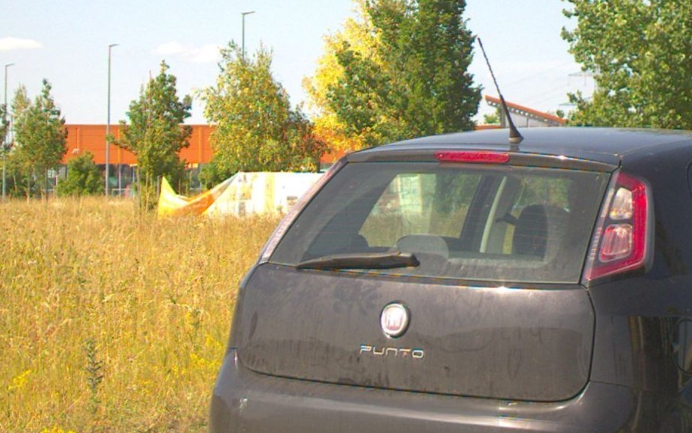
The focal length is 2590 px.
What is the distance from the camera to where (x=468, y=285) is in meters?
7.12

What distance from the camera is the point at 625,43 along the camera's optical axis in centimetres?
4994

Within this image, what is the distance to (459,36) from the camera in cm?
5624

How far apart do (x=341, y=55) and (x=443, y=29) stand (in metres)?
18.2

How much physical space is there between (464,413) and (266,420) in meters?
0.61

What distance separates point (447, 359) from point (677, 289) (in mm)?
777

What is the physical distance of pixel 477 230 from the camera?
8.85m

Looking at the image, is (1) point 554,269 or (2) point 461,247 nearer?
(1) point 554,269

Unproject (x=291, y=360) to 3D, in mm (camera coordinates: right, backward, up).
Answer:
(-156, -7375, -405)

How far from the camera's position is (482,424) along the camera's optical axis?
6989 mm

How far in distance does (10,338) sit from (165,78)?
64414 millimetres

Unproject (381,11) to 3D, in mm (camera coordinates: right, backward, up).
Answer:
(1038, -74637, 5864)

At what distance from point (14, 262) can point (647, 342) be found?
9.61 meters

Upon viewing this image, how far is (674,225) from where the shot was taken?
7590 mm

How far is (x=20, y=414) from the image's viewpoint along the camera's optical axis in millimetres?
11574

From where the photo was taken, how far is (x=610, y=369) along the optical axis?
7029mm

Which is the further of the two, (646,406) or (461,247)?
(461,247)

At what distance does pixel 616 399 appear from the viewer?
23.0ft

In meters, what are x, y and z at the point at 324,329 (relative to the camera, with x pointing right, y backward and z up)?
(-0.06, -7.24, -0.31)

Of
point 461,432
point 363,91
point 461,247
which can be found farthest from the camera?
point 363,91

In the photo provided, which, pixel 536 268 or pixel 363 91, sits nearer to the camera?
pixel 536 268

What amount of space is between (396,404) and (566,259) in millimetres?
626

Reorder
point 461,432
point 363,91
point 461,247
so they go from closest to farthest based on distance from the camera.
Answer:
1. point 461,432
2. point 461,247
3. point 363,91
